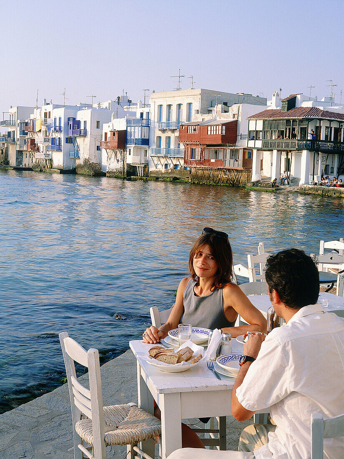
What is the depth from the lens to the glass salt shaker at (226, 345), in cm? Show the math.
Edge pixels: (226, 332), (226, 354)
Physical size parallel to the image plane: about 10.6 cm
Size in the image = 354 - 332 = 22 px
Focal length: about 500 px
Depth = focal length * physical size / size in the image = 500 * 10.6 / 22 = 240.9 cm
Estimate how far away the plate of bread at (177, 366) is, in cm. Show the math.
Edge pixels: (153, 365), (203, 348)
Physical size parallel to the image plane: about 24.9 cm
Size in the image = sqrt((203 - 153)^2 + (365 - 348)^2) = 53 px
Depth = focal length * physical size / size in the image = 500 * 24.9 / 53 = 234.9 cm
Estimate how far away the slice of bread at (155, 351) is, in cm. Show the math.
Edge pixels: (149, 355), (160, 346)
Physical size parallel to the image plane: about 7.3 cm
Size in the image = sqrt((160 - 149)^2 + (355 - 346)^2) = 14 px
Depth = focal length * physical size / size in the image = 500 * 7.3 / 14 = 260.7 cm
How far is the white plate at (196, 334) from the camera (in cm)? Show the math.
Edge pixels: (164, 338), (208, 338)
Physical size parallel to the image plane: about 24.7 cm
Size in the image = 208 - 164 = 44 px
Depth = focal length * physical size / size in the image = 500 * 24.7 / 44 = 280.7 cm
